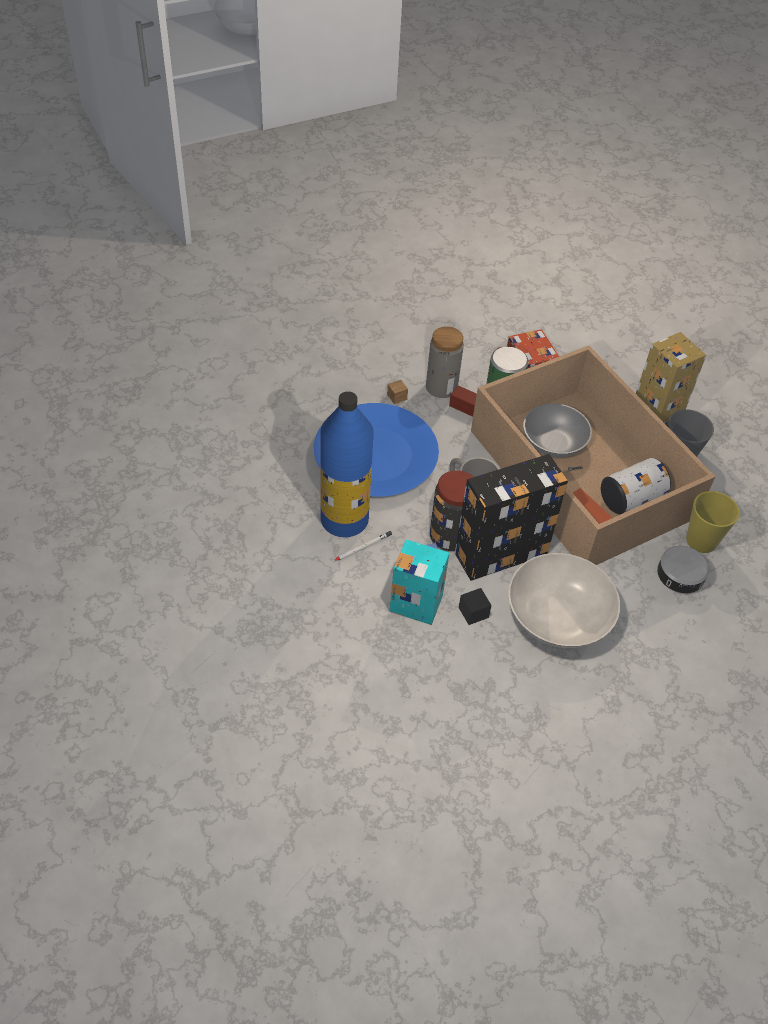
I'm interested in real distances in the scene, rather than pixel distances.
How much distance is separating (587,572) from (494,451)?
32.0 cm

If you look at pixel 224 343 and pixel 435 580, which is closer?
pixel 435 580

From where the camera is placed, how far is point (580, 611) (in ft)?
6.020

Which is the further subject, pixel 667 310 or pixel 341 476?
pixel 667 310

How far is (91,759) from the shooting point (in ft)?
5.342

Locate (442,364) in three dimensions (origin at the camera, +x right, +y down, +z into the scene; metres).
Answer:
(0.114, -0.287, 2.067)

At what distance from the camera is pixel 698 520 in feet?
6.134

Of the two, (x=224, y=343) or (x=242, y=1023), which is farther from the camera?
(x=224, y=343)

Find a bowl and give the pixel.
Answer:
[564,600]

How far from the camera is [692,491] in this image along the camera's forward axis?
1.884 metres

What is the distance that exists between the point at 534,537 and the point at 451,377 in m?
0.419

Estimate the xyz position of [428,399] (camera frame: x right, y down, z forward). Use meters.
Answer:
(0.090, -0.227, 2.143)

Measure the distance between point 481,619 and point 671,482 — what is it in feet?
1.570

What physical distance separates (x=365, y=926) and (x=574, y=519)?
30.15 inches

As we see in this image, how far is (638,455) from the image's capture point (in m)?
2.060

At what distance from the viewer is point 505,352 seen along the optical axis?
2078 mm

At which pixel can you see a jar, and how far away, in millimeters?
(444,361), 2060 millimeters

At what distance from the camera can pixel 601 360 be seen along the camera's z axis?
6.766ft

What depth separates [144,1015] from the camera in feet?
4.616
